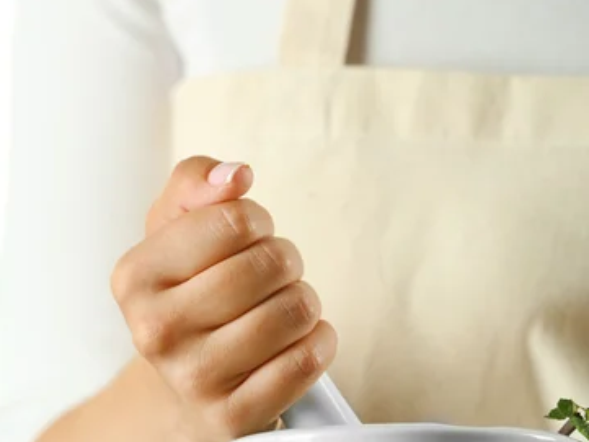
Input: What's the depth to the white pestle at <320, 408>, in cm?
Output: Approximately 71.5cm.
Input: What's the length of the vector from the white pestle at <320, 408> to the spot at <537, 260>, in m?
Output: Just about 0.176m.
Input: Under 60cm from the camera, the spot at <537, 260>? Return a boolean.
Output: false
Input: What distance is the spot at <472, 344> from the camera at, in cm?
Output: 83.6cm, roughly.
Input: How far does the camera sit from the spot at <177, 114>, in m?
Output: Roughly 0.898m.
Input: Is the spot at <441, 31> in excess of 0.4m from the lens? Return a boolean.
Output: true
